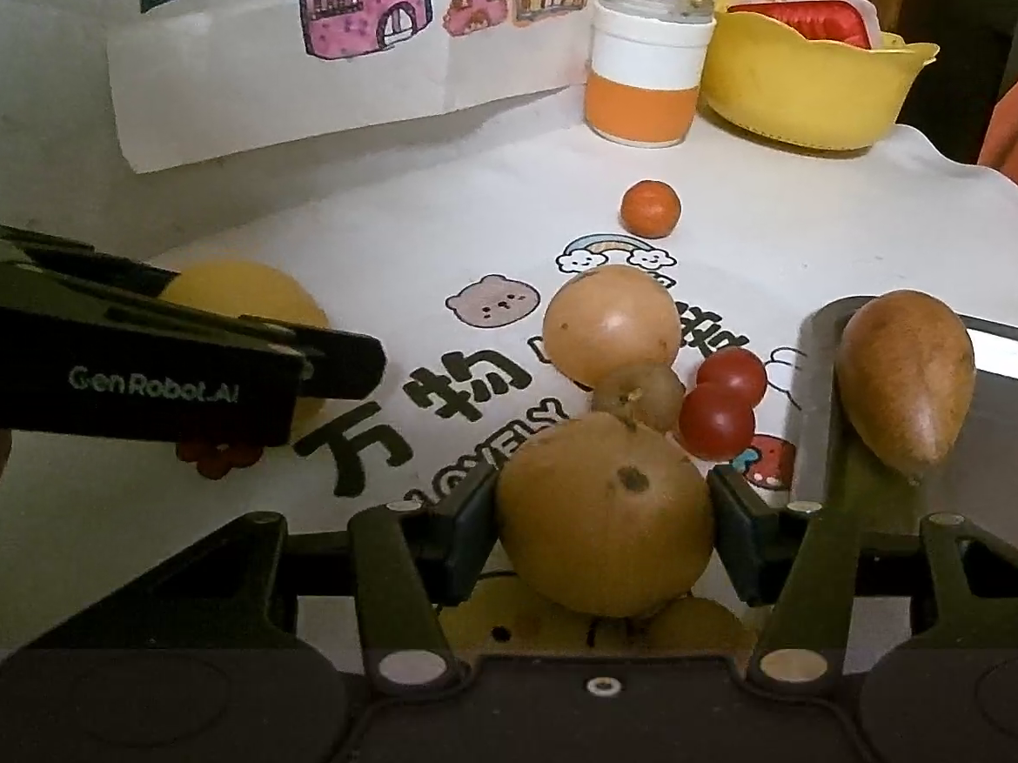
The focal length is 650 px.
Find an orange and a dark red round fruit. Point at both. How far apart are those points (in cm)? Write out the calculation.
Orange: at (652, 208), depth ~ 32.1 cm
Dark red round fruit: at (715, 416), depth ~ 20.2 cm
Offset in the image plane ~ 8.7 cm
Depth offset = 32.1 - 20.2 = 11.9 cm
Straight-line distance = sqrt(offset in the image plane**2 + depth offset**2) = sqrt(8.7**2 + 11.9**2) = 14.7 cm
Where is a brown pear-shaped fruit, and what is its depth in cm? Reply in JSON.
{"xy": [903, 369], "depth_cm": 19.6}
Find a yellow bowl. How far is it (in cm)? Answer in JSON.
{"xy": [782, 86], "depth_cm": 43.0}
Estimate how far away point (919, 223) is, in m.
0.41
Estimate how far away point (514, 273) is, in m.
0.29
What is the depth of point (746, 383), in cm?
21.4
